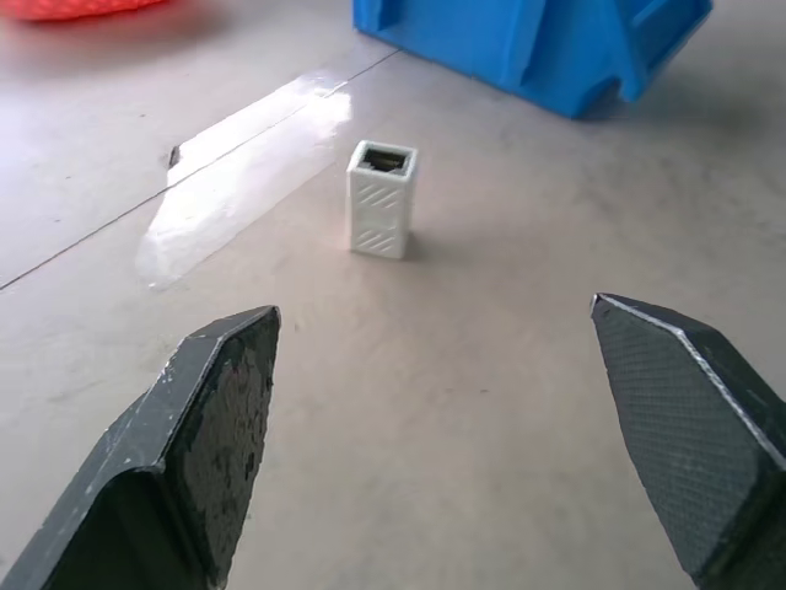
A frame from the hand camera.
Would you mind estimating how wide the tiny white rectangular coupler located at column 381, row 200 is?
2.1 cm
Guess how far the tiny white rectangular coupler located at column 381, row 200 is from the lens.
15.5 cm
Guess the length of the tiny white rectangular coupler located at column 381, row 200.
3.7 cm
